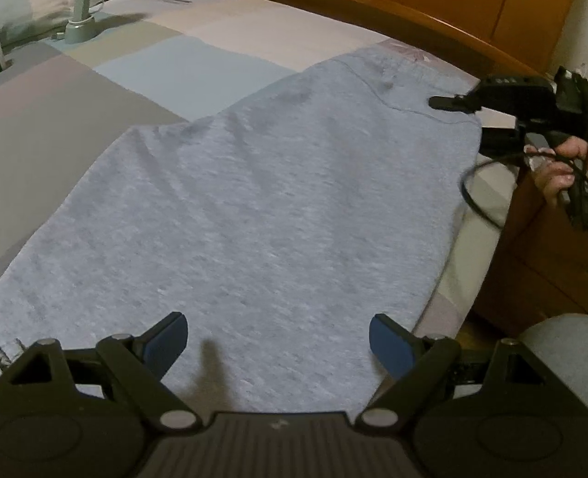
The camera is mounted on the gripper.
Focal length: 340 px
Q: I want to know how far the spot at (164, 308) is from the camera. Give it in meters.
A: Roughly 0.188 m.
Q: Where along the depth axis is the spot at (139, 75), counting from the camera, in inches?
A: Roughly 14.3 in.
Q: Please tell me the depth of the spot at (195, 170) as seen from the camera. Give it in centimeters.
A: Roughly 26.0 cm.
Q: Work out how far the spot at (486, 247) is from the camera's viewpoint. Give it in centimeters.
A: Roughly 27.2 cm.
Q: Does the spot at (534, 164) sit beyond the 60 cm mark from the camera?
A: No.
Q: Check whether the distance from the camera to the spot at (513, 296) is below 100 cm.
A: Yes.
